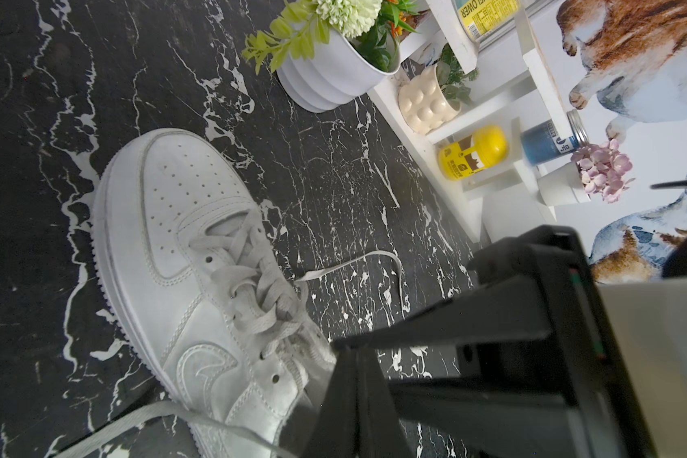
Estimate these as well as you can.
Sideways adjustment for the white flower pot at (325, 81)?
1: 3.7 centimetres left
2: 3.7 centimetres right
1
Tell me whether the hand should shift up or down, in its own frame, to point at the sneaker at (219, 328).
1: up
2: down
2
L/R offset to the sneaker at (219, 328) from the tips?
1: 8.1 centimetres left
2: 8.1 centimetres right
1
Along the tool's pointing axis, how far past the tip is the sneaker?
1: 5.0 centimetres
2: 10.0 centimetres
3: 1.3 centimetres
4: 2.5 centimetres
1
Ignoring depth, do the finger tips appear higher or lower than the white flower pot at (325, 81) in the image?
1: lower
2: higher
1
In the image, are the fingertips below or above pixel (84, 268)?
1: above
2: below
2
